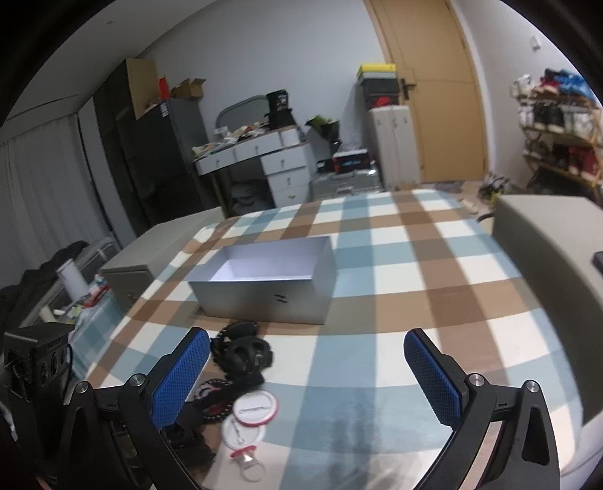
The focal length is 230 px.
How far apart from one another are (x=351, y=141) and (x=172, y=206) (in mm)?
1767

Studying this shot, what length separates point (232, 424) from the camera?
6.47 inches

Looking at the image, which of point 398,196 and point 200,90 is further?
point 200,90

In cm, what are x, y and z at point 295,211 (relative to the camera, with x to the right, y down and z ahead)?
(-3.6, -14.0, 63.2)

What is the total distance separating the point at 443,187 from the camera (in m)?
1.76

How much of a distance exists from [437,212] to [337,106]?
1803mm

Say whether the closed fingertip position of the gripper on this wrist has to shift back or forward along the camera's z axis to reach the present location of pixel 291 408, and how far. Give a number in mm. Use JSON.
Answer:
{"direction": "forward", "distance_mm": 46}

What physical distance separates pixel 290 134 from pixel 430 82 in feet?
4.57

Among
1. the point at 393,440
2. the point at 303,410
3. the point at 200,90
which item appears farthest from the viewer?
the point at 200,90

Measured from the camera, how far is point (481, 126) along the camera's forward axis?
147.7 cm

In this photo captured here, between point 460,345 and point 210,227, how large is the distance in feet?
2.25

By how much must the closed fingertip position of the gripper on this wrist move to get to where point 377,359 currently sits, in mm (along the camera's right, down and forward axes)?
(64, 55, 71)

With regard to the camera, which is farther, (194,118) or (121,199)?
(121,199)

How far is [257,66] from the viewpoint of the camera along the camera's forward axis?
1.56 m

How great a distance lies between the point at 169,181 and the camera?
1832 millimetres

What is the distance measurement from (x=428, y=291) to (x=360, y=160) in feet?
4.24

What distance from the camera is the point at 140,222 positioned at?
2237 mm

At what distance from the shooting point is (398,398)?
0.520 feet

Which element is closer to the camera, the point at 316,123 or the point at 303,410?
the point at 303,410

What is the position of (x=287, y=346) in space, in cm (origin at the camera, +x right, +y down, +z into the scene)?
(-2.3, 9.2, 24.1)

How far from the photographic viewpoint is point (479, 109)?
138.3 cm

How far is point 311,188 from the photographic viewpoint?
1.50m

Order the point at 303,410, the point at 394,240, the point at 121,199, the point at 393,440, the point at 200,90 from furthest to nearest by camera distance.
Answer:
the point at 121,199 > the point at 200,90 > the point at 394,240 > the point at 303,410 > the point at 393,440

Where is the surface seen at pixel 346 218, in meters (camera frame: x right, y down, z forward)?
(0.084, -0.095, 0.500)

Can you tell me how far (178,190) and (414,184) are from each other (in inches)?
79.39

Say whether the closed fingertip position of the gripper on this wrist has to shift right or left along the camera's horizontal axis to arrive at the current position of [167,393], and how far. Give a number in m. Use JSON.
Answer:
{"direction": "left", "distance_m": 0.053}

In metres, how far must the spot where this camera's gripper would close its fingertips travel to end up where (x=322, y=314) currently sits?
0.12
